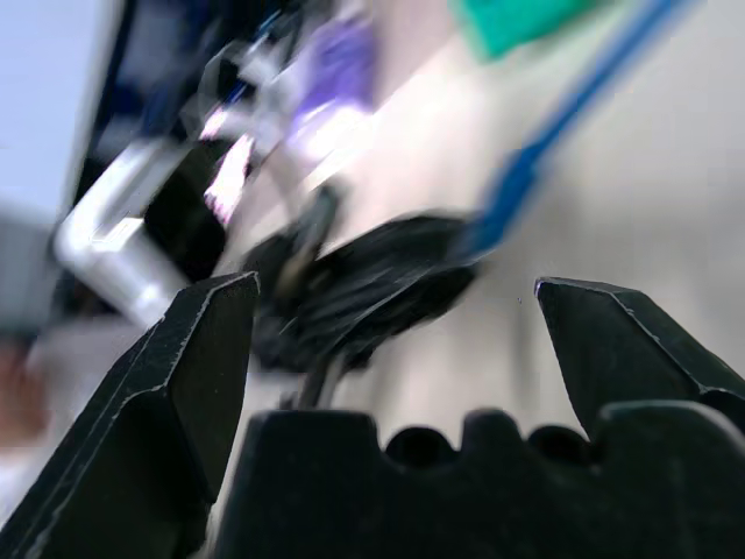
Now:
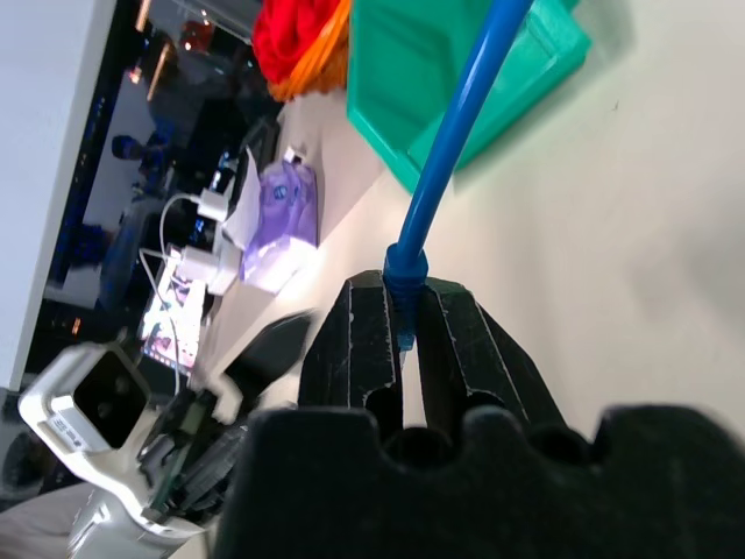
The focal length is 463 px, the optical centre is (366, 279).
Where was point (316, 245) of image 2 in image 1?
[370, 111]
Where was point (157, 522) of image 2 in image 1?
hidden
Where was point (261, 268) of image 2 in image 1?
[306, 133]
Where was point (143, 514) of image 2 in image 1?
hidden
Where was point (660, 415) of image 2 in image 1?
on the gripper
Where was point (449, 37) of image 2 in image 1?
out of view
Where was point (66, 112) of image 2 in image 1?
out of view
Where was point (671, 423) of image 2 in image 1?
on the gripper
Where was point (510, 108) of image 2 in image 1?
out of view
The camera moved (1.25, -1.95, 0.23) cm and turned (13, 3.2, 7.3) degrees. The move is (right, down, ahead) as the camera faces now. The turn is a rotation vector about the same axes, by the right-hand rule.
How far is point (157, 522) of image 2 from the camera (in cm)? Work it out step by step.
Same point in image 1: hidden, so can't triangulate
Depth by eye ≈ 21.7 cm
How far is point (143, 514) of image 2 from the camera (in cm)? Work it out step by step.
Same point in image 1: hidden, so can't triangulate
Depth by eye ≈ 21.5 cm
